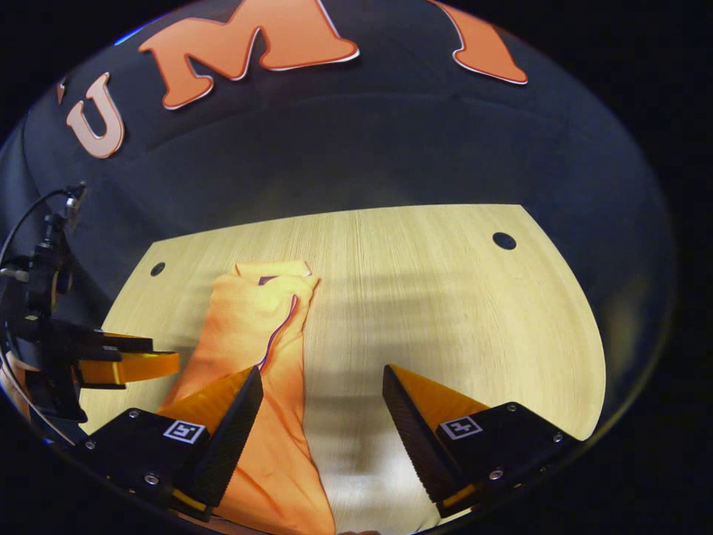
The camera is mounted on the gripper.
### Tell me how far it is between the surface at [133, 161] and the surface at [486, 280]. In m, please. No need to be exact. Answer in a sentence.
The straight-line distance between the surface at [133, 161] and the surface at [486, 280] is 0.80 meters.

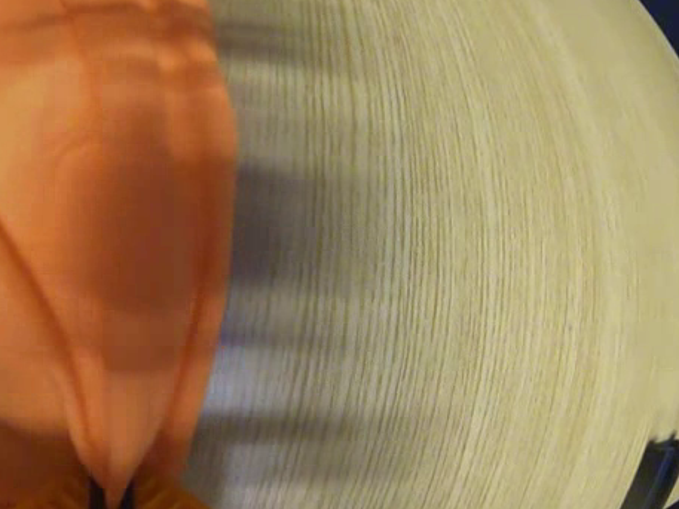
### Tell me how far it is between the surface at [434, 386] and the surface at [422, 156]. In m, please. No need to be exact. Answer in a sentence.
The straight-line distance between the surface at [434, 386] and the surface at [422, 156] is 0.09 meters.

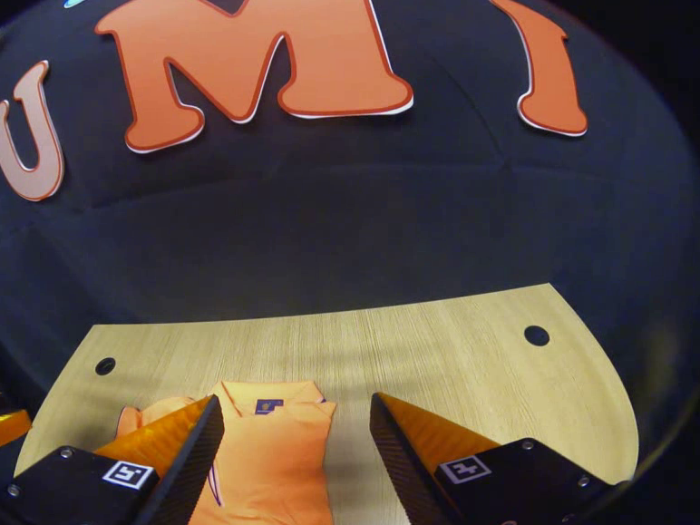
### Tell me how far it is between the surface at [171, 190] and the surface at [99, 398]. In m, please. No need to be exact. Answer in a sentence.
The straight-line distance between the surface at [171, 190] and the surface at [99, 398] is 0.45 meters.

